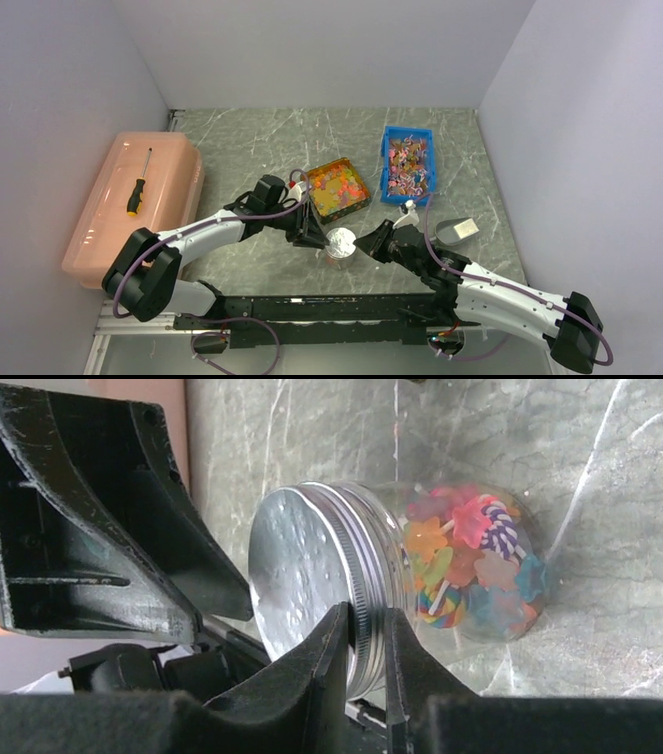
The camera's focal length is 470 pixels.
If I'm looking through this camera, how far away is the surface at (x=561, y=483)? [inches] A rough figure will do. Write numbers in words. eight inches
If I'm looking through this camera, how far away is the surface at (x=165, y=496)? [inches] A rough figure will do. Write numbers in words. nine inches
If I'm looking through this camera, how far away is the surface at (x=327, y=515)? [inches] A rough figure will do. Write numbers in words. six inches
